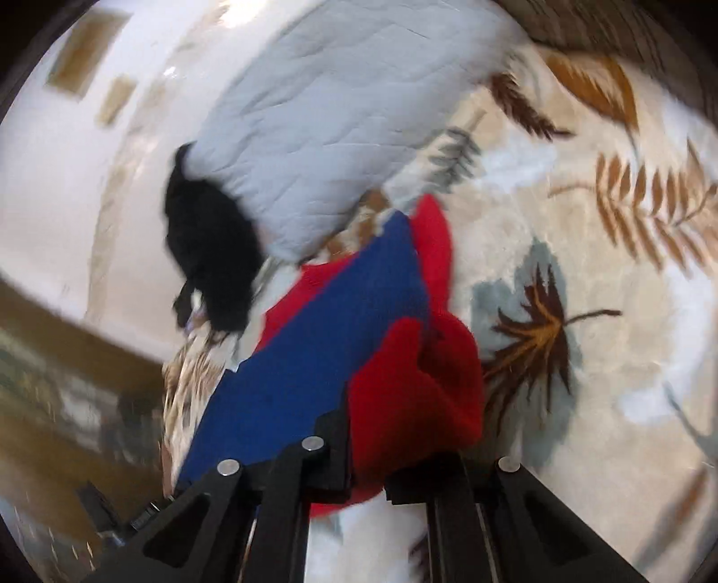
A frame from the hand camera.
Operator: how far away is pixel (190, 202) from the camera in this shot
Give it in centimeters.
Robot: 58.1 cm
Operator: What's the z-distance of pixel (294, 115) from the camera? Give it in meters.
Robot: 0.309 m
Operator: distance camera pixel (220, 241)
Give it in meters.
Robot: 0.493 m
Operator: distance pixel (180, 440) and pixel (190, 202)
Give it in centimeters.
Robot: 65.0 cm
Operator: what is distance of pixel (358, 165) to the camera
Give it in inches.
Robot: 12.2 in
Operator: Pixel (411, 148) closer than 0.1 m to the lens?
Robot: No
